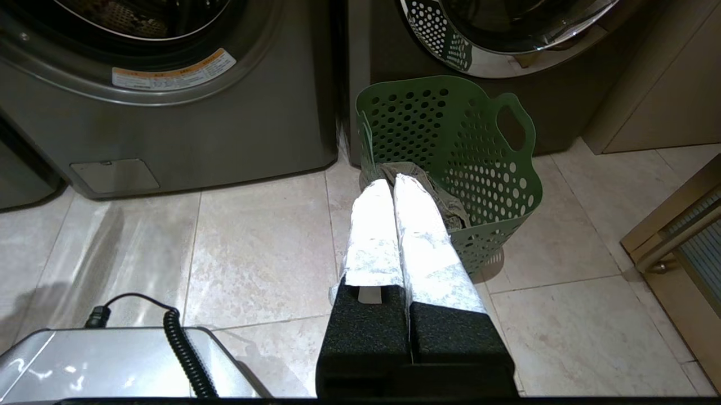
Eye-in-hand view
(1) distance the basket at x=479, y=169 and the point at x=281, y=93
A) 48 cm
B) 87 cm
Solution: A) 48 cm
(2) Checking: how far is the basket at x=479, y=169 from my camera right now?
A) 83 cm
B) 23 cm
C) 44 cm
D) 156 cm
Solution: A) 83 cm
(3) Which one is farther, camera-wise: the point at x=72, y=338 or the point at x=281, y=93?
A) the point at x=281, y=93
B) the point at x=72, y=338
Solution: A) the point at x=281, y=93
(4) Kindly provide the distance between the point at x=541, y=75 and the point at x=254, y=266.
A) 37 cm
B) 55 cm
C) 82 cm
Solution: C) 82 cm
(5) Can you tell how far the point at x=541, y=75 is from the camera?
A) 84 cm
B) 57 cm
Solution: A) 84 cm
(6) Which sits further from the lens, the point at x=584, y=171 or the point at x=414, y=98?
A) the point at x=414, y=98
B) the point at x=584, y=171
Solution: B) the point at x=584, y=171
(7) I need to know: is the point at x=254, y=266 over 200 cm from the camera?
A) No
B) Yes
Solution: A) No
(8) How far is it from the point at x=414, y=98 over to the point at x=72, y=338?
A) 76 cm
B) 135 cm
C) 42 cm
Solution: A) 76 cm
